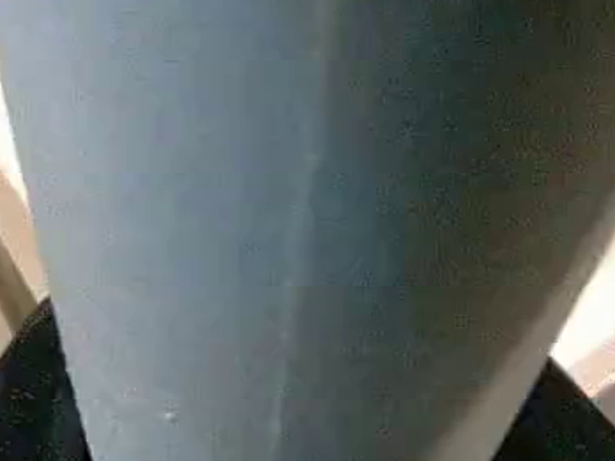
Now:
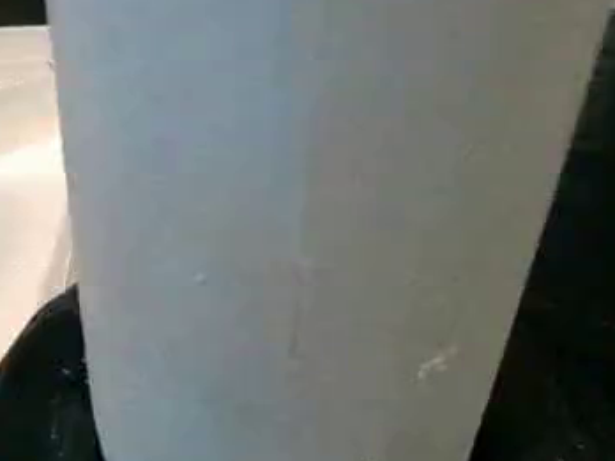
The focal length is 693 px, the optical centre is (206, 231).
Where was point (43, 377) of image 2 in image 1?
on the gripper
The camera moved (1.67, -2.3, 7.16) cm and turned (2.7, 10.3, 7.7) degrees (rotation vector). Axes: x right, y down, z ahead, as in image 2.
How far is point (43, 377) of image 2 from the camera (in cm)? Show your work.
In image 1: it moves with the camera, so can't triangulate
Estimated depth ~ 7.5 cm
